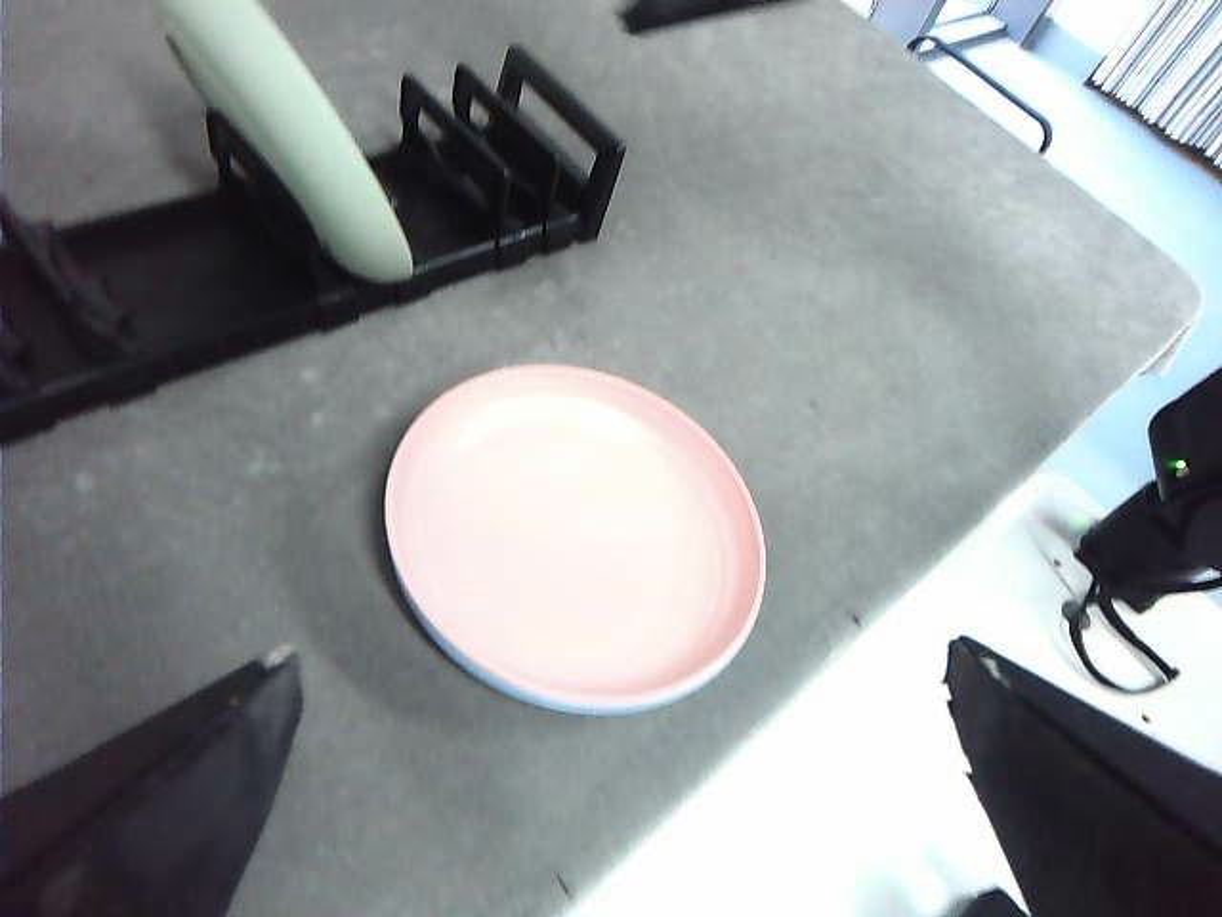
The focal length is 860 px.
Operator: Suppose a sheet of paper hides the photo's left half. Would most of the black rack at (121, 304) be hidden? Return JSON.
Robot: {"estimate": "yes"}
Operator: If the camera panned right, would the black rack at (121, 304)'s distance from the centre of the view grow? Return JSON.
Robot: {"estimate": "yes"}
